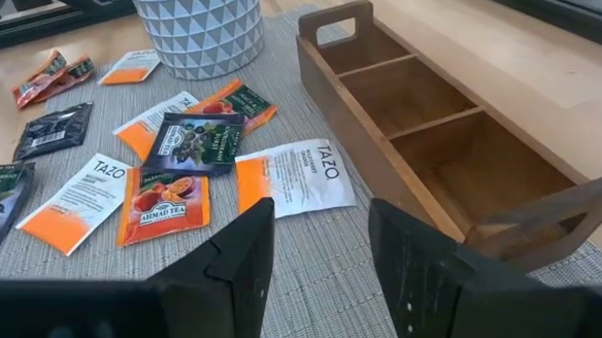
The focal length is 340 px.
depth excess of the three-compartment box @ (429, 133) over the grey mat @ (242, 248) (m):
0.125
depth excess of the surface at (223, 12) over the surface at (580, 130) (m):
0.064
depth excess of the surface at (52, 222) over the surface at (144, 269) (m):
0.033
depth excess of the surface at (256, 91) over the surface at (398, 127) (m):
0.070
